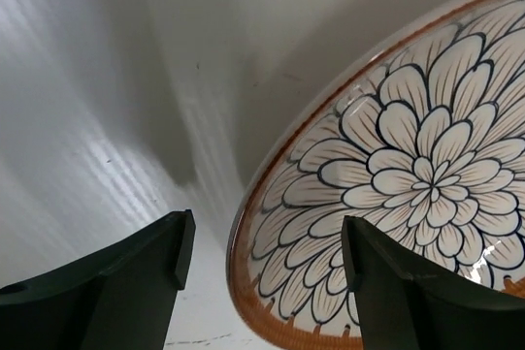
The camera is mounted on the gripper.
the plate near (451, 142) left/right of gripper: right
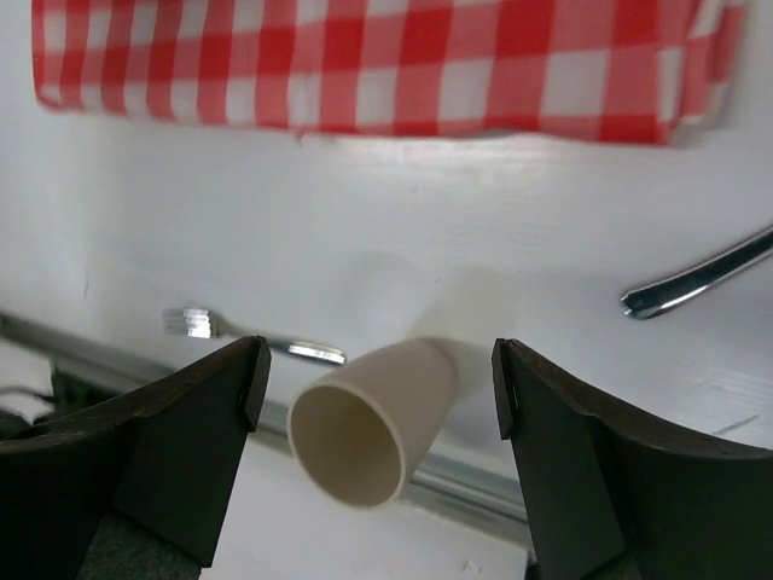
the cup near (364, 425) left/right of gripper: left
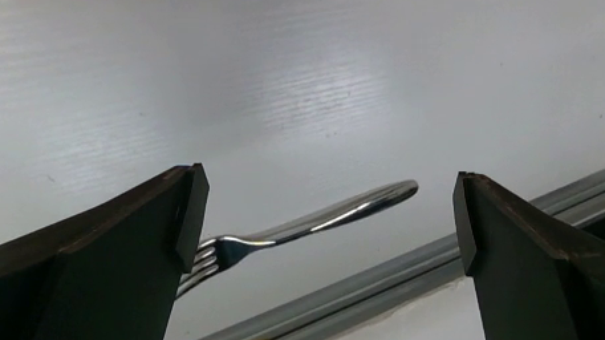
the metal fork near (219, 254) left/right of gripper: left
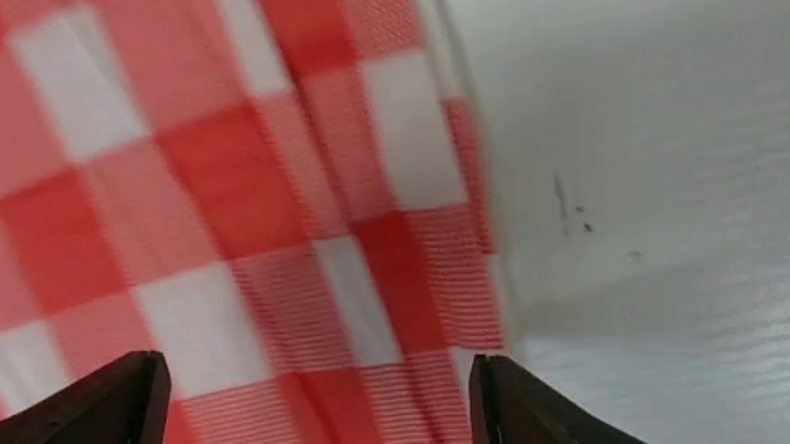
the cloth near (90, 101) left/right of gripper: left
